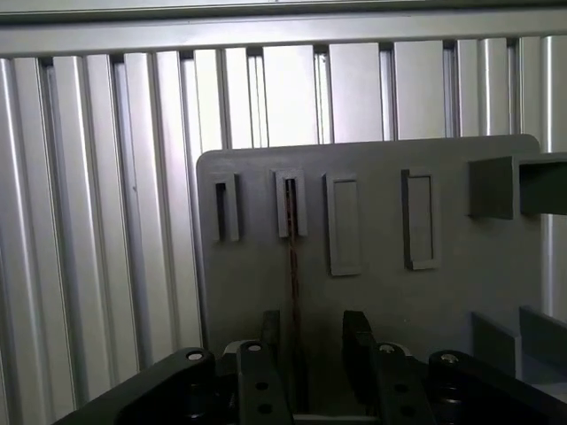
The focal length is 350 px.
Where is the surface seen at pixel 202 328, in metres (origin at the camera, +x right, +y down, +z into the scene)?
(-0.050, 0.069, 0.212)

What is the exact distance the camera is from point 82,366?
211 mm

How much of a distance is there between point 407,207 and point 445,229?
0.095 ft

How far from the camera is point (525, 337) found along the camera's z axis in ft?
0.69

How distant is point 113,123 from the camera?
0.661 ft

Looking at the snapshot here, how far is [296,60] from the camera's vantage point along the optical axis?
20.4 cm

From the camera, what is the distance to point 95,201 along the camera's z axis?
205 mm

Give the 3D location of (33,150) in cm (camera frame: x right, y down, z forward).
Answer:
(-14.5, -3.8, 20.0)

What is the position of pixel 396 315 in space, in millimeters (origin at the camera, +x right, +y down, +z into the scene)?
(68, 60, 210)

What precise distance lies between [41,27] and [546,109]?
30.4cm

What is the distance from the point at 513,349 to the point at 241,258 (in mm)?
152

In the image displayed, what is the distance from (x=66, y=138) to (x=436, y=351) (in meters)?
0.25

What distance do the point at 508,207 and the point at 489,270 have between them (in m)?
0.05

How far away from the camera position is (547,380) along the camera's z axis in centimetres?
18.5

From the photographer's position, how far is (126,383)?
0.298 feet

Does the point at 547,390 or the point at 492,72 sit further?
the point at 492,72

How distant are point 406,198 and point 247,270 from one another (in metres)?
0.10

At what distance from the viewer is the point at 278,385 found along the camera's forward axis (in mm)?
90

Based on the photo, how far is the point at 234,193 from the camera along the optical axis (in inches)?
7.13
